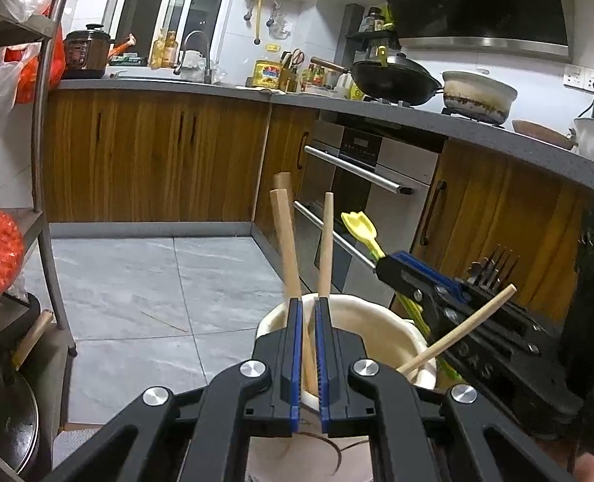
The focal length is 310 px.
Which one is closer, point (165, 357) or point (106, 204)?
point (165, 357)

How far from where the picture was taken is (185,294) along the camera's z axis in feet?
3.77

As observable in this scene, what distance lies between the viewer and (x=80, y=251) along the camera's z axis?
3.998 feet

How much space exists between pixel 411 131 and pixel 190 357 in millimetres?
889

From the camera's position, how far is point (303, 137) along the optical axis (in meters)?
1.15

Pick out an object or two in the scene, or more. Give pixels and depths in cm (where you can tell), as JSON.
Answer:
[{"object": "oven", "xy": [360, 186]}, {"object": "metal shelf rack", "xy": [37, 165]}, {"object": "wooden utensil handle", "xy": [288, 251], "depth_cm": 16.6}, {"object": "cream ceramic holder", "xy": [310, 463], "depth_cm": 10.9}]

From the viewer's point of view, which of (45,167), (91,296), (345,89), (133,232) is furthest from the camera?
(345,89)

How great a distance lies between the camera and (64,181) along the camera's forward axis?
3.768 feet

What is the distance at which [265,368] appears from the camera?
0.08 meters

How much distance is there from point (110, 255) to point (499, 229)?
4.805 feet

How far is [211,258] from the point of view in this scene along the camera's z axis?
1438 millimetres

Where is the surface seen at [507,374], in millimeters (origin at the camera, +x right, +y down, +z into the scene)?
(84, 55, 95)

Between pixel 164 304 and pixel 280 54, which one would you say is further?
pixel 280 54

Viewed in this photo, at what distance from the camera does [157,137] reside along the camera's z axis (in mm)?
1278

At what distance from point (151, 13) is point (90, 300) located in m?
1.77

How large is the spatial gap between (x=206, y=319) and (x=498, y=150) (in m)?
1.01

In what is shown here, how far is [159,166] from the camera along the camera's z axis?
1344 mm

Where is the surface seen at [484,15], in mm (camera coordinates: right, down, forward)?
(704, -852, 777)
